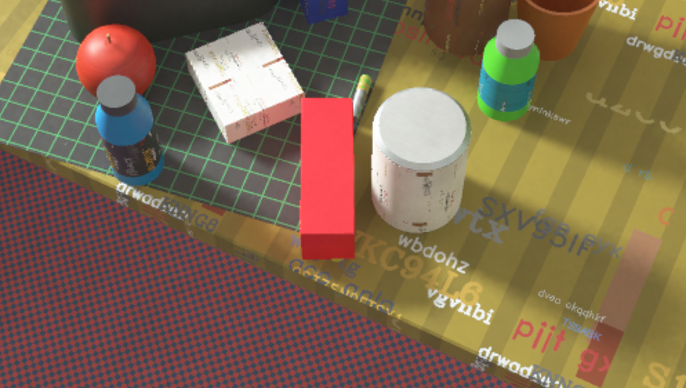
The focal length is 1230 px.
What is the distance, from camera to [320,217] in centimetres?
96.0

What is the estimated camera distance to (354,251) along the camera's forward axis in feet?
3.22

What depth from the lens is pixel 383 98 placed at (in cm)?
106.8

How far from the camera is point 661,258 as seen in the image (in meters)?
0.99

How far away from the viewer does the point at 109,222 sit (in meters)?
2.05

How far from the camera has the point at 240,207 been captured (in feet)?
3.33

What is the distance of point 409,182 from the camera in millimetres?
929

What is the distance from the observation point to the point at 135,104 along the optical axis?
94.9 centimetres

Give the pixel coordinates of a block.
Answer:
(327, 180)
